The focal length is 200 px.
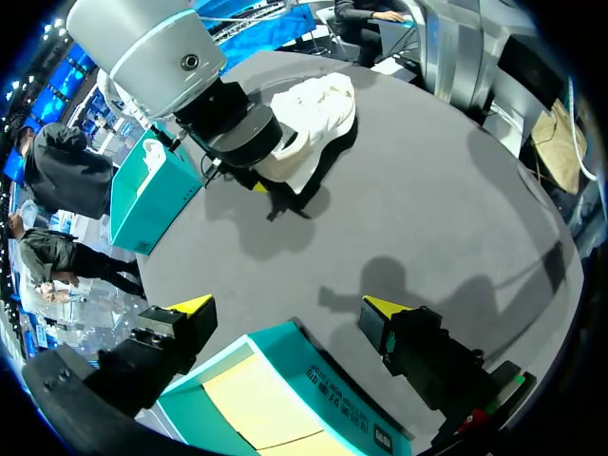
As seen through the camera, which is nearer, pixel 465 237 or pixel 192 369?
pixel 465 237

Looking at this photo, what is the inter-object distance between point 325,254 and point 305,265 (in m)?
0.039

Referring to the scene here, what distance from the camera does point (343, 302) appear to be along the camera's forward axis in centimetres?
30.1

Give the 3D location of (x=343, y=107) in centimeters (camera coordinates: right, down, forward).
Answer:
(8.4, -22.0, 31.7)

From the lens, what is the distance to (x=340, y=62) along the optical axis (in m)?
0.498

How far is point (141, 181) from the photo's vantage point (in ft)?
2.069

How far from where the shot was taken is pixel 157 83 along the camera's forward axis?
0.104 m

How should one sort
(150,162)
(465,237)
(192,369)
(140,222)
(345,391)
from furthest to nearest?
(150,162), (140,222), (192,369), (465,237), (345,391)

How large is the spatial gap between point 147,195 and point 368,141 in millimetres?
522

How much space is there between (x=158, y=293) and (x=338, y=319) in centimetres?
47.8

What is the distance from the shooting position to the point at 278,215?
387 mm

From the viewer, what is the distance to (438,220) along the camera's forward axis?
286 millimetres

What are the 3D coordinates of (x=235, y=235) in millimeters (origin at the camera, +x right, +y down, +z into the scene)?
(-130, 16, 407)

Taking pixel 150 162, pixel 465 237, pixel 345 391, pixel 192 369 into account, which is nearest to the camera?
pixel 345 391

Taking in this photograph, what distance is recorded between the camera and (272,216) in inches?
15.42

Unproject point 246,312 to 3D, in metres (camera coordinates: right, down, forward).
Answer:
(-0.096, 0.160, 0.348)

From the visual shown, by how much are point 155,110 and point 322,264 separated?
31.6 cm

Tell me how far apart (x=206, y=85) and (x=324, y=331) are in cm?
35.9

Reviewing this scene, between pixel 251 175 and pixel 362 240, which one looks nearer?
pixel 251 175

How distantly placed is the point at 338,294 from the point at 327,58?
74.8 cm

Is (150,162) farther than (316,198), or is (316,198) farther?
(150,162)

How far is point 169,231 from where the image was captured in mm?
488

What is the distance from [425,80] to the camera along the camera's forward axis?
55.9 cm
